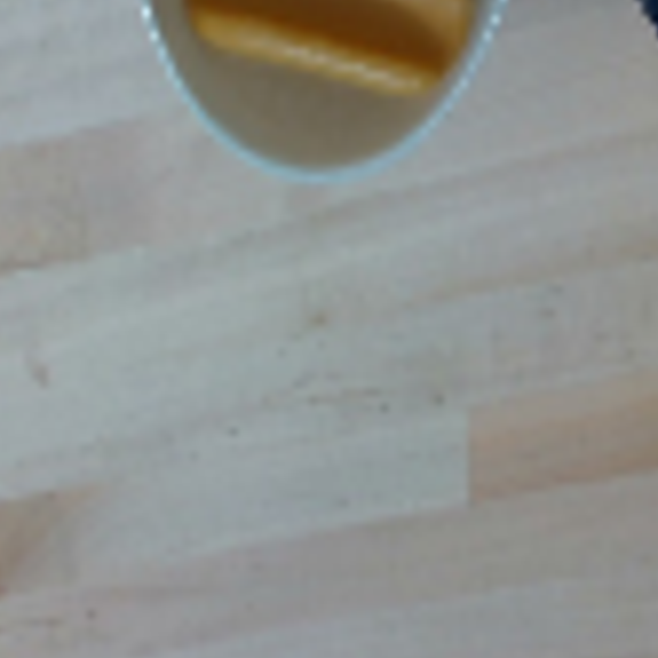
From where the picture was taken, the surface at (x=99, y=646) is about 42 centimeters away.
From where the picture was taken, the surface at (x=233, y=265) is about 36 centimeters away.
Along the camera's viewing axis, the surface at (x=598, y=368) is 39 centimeters out.
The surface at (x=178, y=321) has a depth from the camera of 36 centimeters.
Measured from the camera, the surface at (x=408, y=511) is 41 centimeters away.
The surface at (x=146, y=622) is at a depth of 42 centimeters.
